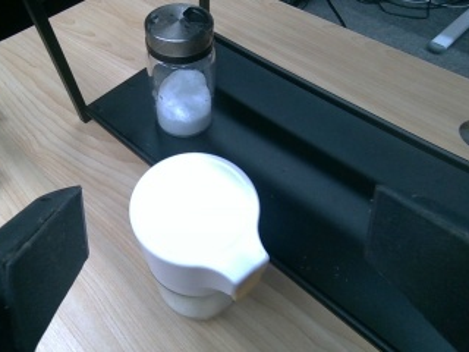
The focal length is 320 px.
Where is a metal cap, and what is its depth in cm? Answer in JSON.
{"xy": [178, 24], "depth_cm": 24.4}
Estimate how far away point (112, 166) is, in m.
0.32
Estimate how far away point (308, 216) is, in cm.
26.9
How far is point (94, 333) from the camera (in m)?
0.23
